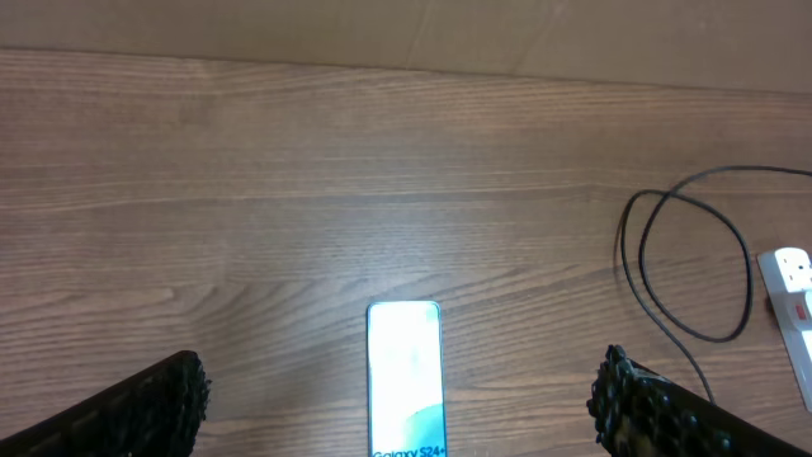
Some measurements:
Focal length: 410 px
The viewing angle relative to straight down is 20°.
